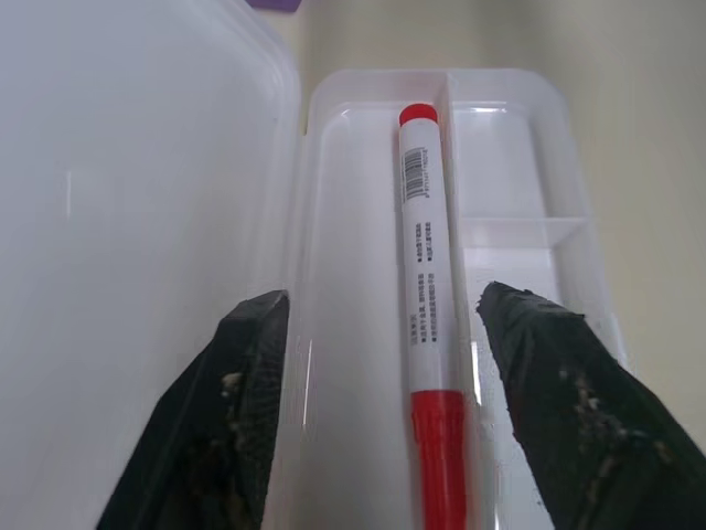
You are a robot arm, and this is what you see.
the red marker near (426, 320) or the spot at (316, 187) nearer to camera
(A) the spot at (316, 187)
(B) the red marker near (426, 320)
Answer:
(B) the red marker near (426, 320)
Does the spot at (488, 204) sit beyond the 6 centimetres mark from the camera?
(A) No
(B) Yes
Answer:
(B) Yes
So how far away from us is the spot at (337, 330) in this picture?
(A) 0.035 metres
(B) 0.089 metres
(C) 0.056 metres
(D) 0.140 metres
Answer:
(D) 0.140 metres
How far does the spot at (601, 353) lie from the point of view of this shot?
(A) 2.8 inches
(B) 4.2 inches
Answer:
(A) 2.8 inches
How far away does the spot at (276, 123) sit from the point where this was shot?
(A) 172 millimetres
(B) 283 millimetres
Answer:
(A) 172 millimetres
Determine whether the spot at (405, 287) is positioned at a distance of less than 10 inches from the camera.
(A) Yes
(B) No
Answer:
(A) Yes
